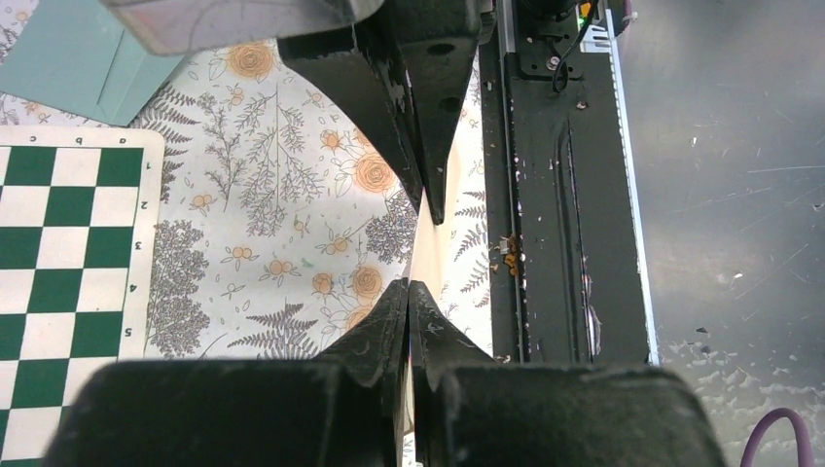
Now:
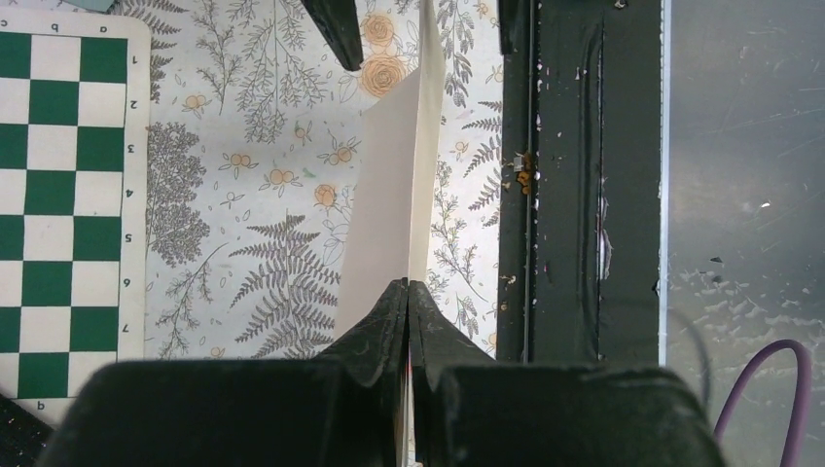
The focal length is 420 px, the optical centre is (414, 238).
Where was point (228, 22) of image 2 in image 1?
[235, 131]
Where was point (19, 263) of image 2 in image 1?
[15, 362]
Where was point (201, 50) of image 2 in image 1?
[210, 155]
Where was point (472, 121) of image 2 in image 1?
[458, 209]
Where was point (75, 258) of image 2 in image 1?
[72, 355]
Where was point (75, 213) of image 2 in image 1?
[77, 310]
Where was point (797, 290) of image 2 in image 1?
[784, 357]
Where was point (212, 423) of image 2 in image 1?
on the gripper
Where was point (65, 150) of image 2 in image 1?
[75, 249]
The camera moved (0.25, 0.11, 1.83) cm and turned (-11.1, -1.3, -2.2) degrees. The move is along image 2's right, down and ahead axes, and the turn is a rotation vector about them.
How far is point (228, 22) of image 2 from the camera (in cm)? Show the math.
In image 1: (235, 131)
Lens distortion: small
Without the rotation = (235, 131) rotated by (11.1, 1.3, 2.2) degrees = (240, 33)
Parallax in x = 240 − 228 = 12 px
Pixels from centre = 240 − 414 = -174 px
Depth = (focal length × move right − pixels from centre × move ahead) / parallax = (420 × 0.25 − (-174) × 1.83) / 12 = (105 − (-318.42)) / 12 = 423.42 / 12 = 35.3 cm
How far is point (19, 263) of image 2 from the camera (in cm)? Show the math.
In image 1: (15, 362)
Lens distortion: small
Without the rotation = (15, 362) rotated by (11.1, 1.3, 2.2) degrees = (43, 262)
Parallax in x = 43 − 19 = 24 px
Pixels from centre = 43 − 414 = -371 px
Depth = (focal length × move right − pixels from centre × move ahead) / parallax = (420 × 0.25 − (-371) × 1.83) / 24 = (105 − (-678.93)) / 24 = 783.93 / 24 = 32.7 cm
